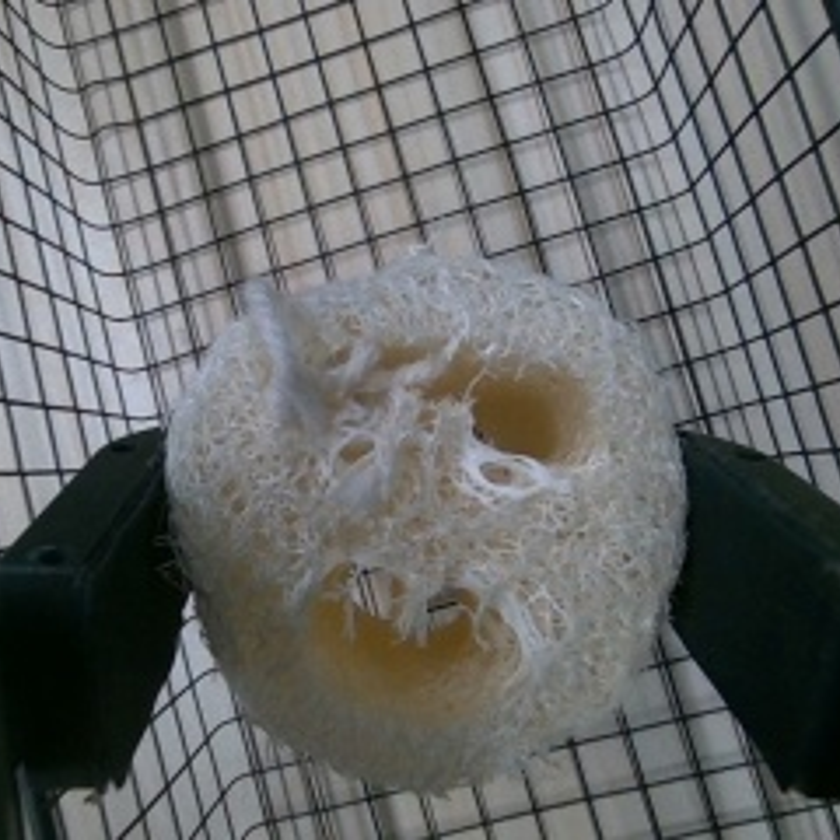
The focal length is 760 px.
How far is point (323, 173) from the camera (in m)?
0.196
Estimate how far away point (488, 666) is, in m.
0.078
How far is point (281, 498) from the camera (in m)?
0.078
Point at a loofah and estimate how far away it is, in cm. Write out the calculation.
Pixel: (425, 470)
Endpoints: (184, 566), (680, 478)
Size in the image = sqrt((680 - 184)**2 + (566 - 478)**2) = 504 px
Physical size ~ 5.5 cm
Depth = focal length * physical size / size in the image = 760 * 5.5 / 504 = 8.3 cm
